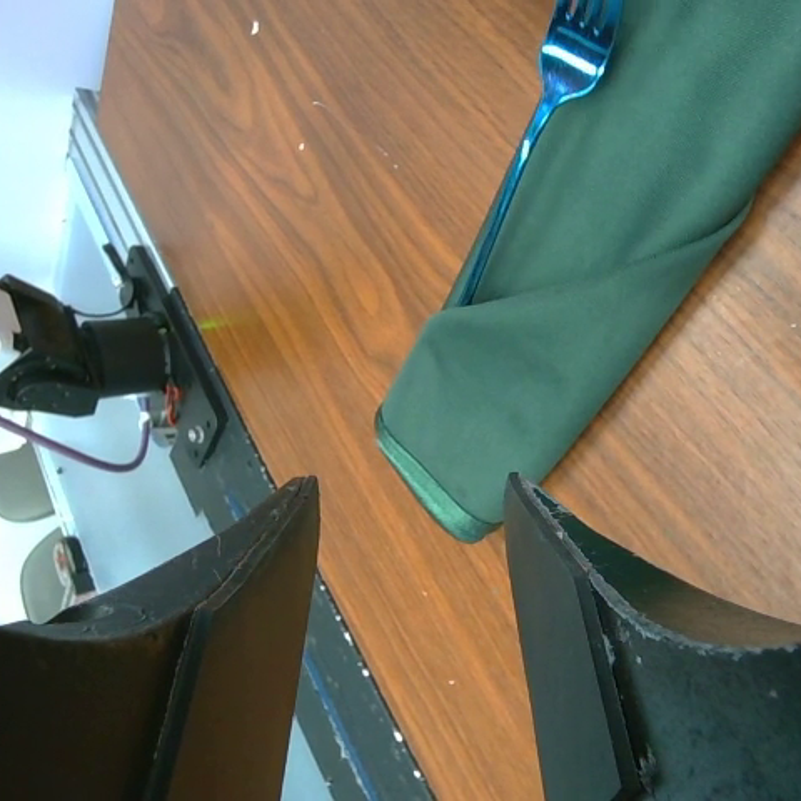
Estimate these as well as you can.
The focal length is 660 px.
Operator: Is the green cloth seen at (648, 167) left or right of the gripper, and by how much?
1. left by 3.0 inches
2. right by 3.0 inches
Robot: 2
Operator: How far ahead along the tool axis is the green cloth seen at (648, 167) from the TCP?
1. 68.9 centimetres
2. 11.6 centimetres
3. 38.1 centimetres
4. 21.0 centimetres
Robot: 2
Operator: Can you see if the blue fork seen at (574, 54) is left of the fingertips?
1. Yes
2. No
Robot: 2
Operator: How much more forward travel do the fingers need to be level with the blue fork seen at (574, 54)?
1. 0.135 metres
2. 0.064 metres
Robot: 1
